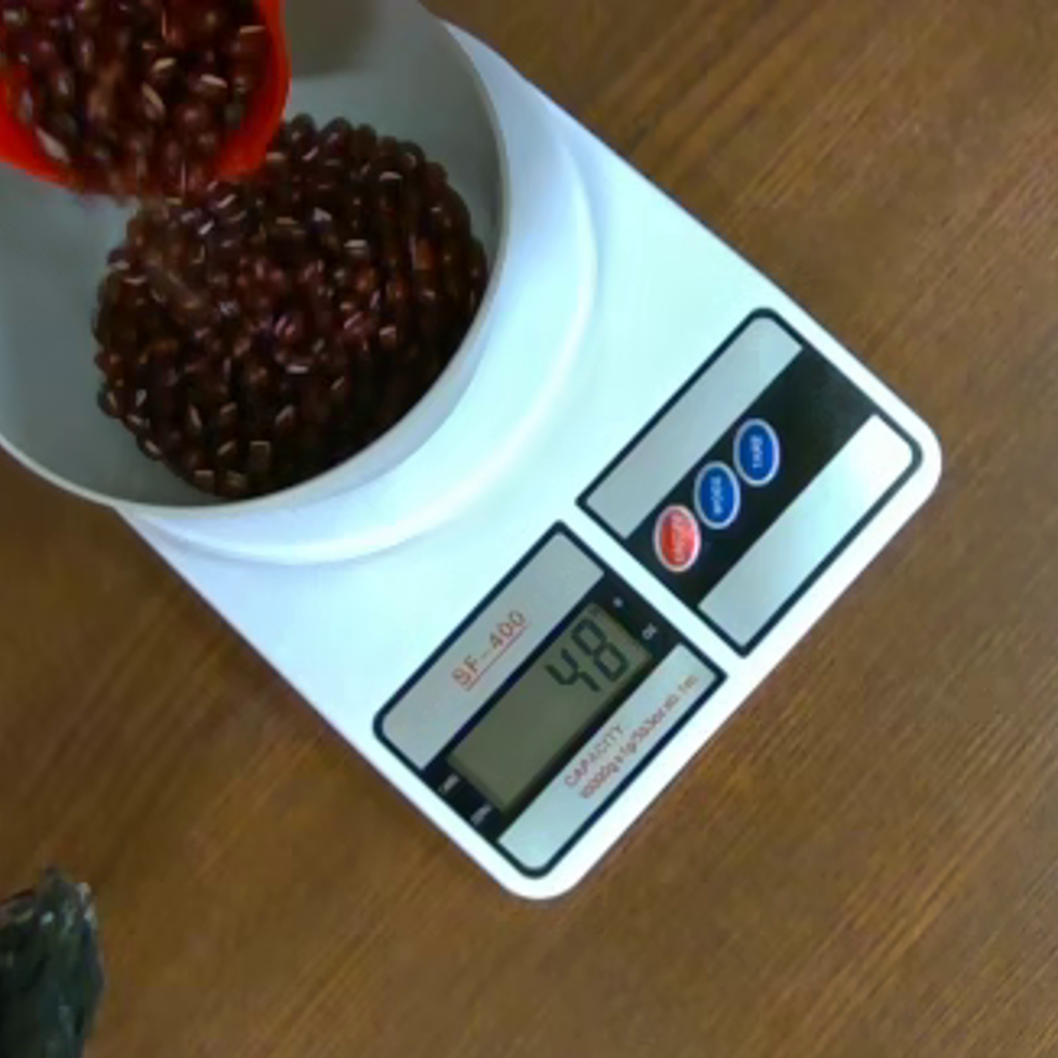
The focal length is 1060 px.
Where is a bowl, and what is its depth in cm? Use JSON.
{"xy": [14, 241], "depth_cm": 22.7}
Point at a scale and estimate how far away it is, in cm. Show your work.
Position in the image: (550, 579)
Opposite edges: (299, 691), (710, 231)
Size in pixels = sqrt((710 - 299)**2 + (691 - 231)**2) = 617 px
Actual size ~ 15.2 cm
Distance from the camera = focal length * actual size / size in pixels = 1060 * 15.2 / 617 = 26.1 cm
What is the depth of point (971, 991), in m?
0.26
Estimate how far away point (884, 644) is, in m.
0.27
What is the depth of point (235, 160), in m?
0.18
